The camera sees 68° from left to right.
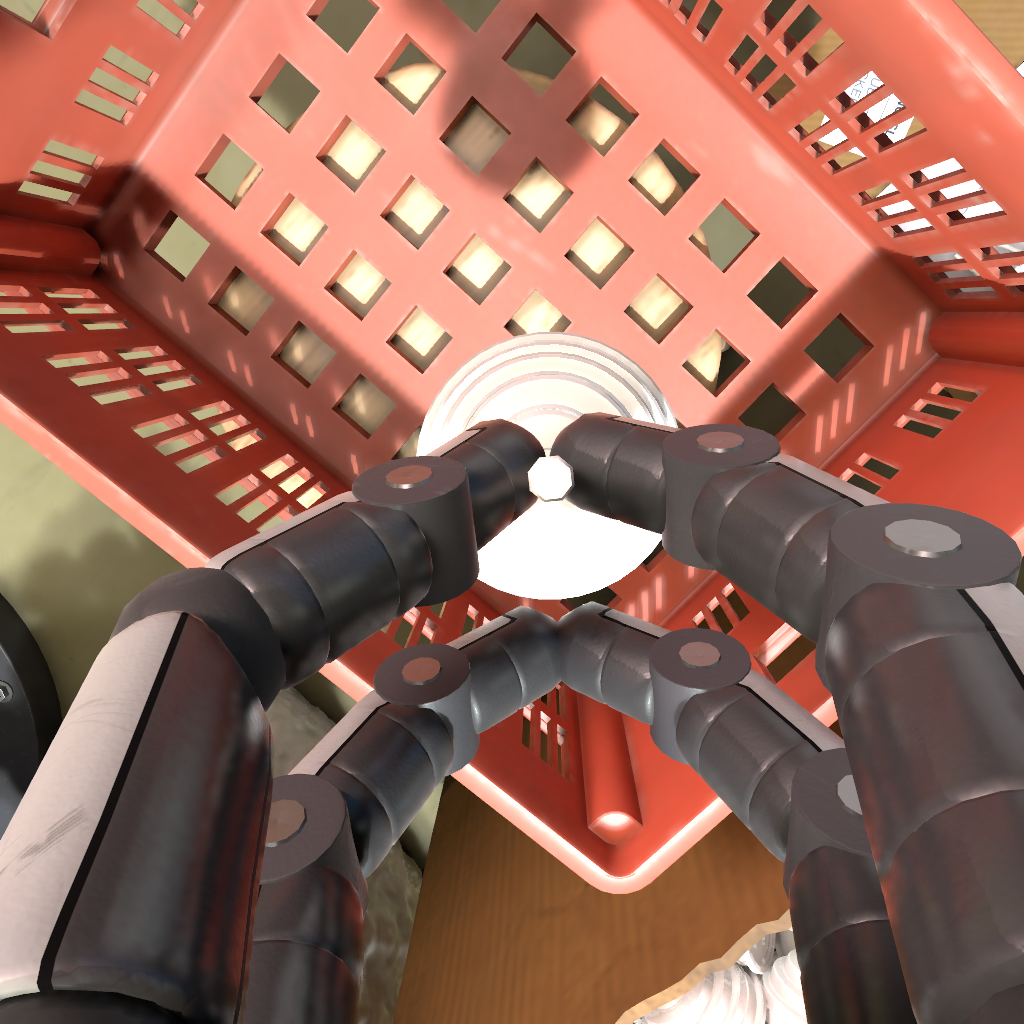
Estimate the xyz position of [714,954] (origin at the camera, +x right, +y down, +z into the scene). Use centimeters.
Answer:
(9.7, 21.1, 36.3)

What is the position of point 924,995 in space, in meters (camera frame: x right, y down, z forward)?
(0.025, 0.029, 0.046)

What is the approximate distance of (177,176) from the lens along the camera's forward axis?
0.393m

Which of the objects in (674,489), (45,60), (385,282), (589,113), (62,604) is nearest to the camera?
(674,489)

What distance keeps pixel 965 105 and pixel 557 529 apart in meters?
0.197

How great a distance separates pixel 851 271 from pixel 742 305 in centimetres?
5.7

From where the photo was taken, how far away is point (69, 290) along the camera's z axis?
1.222 ft

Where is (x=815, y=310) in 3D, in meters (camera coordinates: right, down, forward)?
(0.158, -0.105, 0.397)

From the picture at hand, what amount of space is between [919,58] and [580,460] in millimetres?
217

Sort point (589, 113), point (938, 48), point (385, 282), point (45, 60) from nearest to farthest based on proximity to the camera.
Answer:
point (938, 48) → point (45, 60) → point (589, 113) → point (385, 282)

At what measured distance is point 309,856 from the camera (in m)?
0.094

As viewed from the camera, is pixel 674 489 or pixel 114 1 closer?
pixel 674 489

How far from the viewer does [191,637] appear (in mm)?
73

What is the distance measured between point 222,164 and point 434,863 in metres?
0.678

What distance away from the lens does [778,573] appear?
88 mm

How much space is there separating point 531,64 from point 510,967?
0.722m

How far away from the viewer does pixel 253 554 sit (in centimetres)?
8.8

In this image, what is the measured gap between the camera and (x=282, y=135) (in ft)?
1.267

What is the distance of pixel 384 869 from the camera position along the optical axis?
2.689 ft

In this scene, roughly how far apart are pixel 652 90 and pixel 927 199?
14.2cm

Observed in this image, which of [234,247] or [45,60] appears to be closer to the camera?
[45,60]

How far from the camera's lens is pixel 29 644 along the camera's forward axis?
0.845 metres
